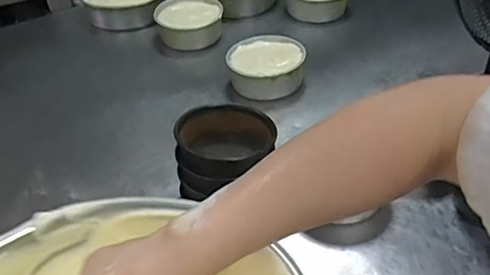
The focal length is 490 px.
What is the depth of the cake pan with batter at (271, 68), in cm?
120.7
